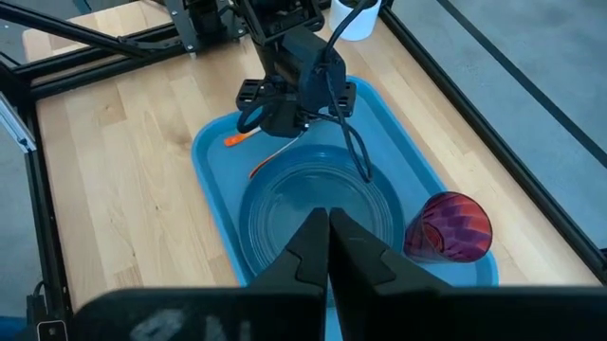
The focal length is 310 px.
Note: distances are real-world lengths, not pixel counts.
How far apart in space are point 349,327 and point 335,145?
47.1 cm

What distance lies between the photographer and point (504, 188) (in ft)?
1.699

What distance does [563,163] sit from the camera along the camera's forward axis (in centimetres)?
151.8

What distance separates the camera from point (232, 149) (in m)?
0.535

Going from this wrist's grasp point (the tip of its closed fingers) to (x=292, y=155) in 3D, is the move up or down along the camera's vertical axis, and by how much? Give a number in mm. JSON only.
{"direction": "up", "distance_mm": 43}

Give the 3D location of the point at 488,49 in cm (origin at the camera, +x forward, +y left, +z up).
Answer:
(185.2, -113.0, 73.3)

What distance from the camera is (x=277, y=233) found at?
0.466 m

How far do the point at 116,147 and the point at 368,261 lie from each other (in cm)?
57.8

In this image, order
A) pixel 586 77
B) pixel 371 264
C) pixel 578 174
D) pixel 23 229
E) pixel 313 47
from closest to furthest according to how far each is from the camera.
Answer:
1. pixel 371 264
2. pixel 313 47
3. pixel 23 229
4. pixel 578 174
5. pixel 586 77

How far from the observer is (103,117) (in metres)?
0.560

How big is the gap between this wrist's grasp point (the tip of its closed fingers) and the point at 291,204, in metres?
0.381

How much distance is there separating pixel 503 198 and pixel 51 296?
2.281 feet

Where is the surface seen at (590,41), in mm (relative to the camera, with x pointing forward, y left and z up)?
(1905, -1789, 804)

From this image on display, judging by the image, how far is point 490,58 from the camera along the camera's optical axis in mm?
1828

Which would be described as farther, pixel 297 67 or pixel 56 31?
pixel 56 31

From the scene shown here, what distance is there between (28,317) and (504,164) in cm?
73.2

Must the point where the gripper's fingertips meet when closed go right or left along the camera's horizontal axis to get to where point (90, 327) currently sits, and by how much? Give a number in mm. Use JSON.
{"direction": "left", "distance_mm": 36}

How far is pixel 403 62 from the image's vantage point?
0.634 meters

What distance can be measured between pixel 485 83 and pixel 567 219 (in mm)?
1510

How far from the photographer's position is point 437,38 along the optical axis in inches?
74.25

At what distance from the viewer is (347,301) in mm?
82

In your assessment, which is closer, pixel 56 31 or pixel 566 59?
pixel 56 31

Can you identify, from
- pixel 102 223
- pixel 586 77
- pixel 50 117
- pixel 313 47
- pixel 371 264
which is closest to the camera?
pixel 371 264

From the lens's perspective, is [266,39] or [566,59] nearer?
[266,39]

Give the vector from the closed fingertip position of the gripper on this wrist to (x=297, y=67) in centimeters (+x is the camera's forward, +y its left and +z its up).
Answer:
(21.9, 1.5, 12.8)

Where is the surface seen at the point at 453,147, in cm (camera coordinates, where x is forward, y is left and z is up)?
(55.0, -27.1, 4.2)

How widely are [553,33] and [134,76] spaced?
2.431 metres
